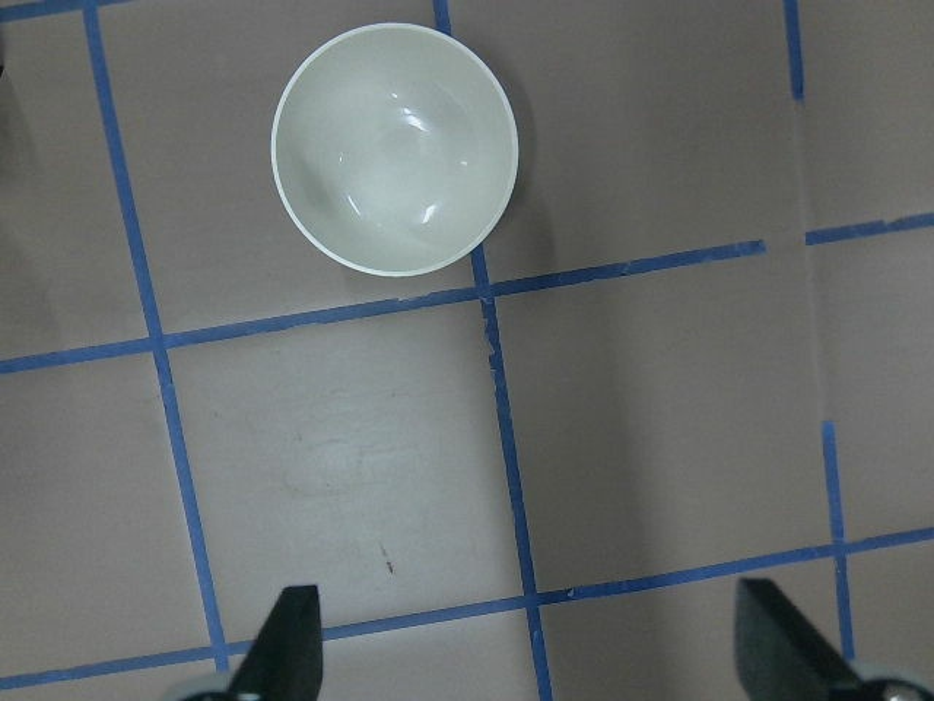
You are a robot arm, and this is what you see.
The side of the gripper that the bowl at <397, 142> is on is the left.
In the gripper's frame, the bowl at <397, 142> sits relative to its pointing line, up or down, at one hundred sixty-nine millimetres up.
